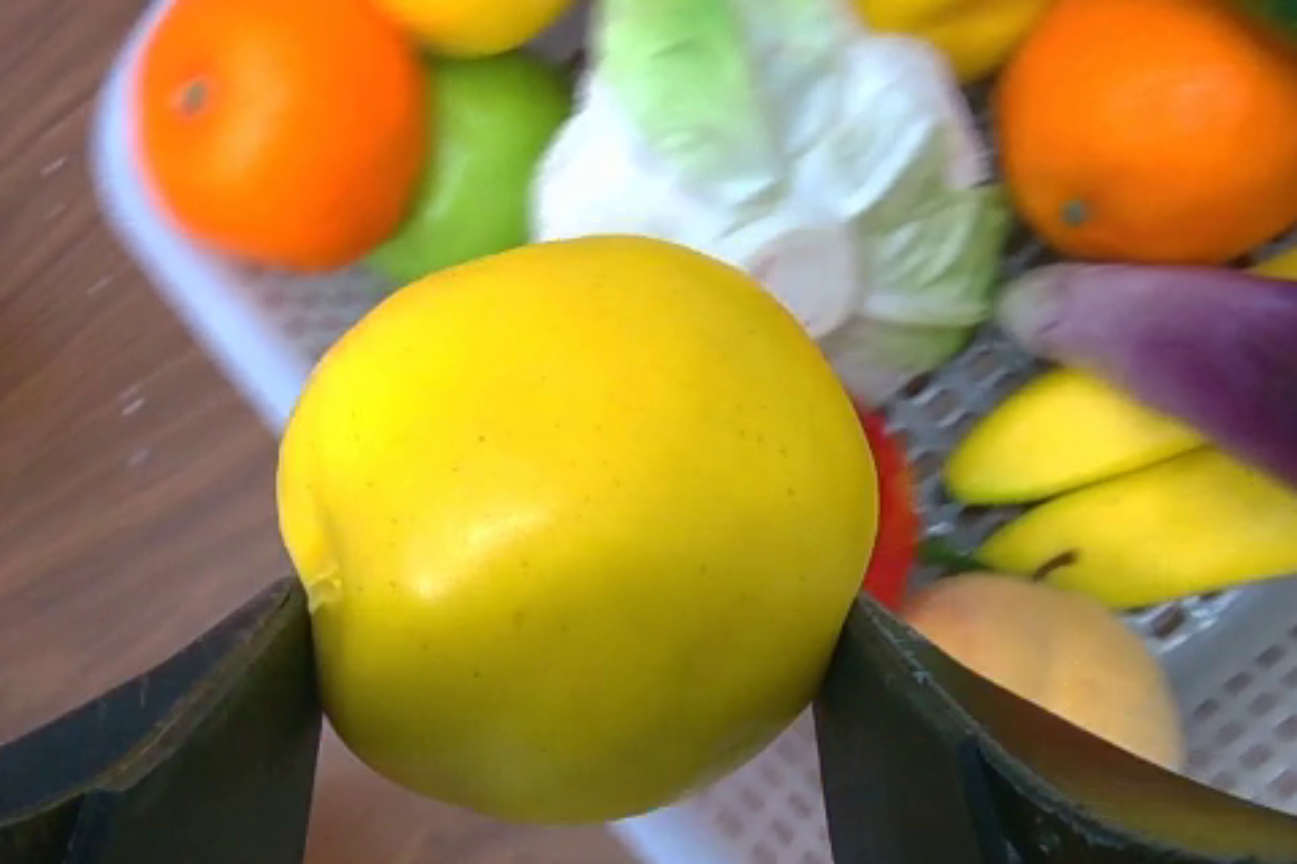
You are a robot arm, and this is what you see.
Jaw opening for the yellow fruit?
6.8 centimetres.
